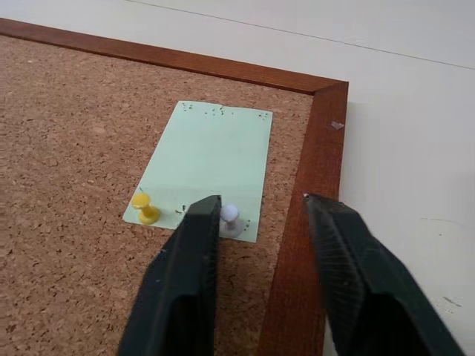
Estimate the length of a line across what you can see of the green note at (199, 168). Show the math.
Physical size ≈ 5.0 cm
Opposite edges: (149, 161), (263, 177)
Apparent size = √((263 − 149)² + (177 − 161)²) = 115 px
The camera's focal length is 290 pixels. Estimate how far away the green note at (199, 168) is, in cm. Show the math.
Distance from the camera = focal length × physical size / apparent size = 290 × 5.0 / 115 = 12.6 cm
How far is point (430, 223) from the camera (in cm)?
12.2
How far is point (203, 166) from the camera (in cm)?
12.8
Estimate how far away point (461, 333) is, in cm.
9.6
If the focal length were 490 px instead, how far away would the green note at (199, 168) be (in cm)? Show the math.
Distance from the camera = focal length × physical size / apparent size = 490 × 5.0 / 115 = 21.3 cm
